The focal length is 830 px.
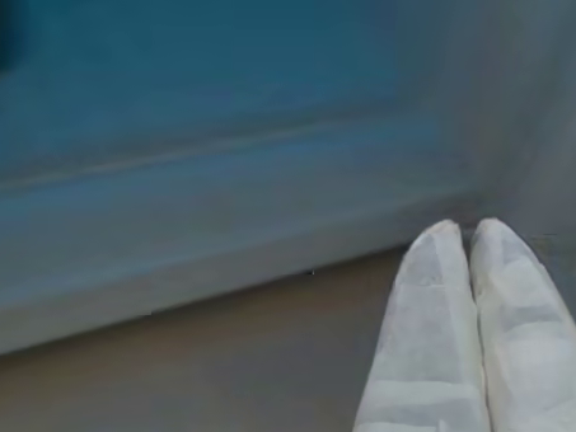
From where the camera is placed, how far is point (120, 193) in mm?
431

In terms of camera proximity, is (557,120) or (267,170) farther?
(267,170)

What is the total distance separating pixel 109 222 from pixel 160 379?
81mm

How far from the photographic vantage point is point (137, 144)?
1.496 ft

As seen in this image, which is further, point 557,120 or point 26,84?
point 26,84

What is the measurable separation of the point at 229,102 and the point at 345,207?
0.312 ft

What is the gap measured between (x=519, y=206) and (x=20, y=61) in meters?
0.280

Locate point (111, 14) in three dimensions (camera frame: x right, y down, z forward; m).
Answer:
(-0.100, -0.116, 0.517)

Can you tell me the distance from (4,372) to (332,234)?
6.91 inches

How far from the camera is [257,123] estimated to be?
1.580 ft

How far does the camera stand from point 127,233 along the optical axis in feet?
1.361

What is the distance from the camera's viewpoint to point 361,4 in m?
0.546

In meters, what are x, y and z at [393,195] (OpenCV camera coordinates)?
(0.060, -0.011, 0.463)

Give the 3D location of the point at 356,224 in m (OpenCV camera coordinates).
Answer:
(0.039, 0.005, 0.451)

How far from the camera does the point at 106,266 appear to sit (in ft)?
1.308

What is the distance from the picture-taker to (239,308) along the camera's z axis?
458mm

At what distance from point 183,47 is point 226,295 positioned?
15.3 cm

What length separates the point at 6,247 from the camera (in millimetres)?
398

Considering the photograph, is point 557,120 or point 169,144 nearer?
point 557,120

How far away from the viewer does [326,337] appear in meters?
0.456

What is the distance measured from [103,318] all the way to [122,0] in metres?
0.213
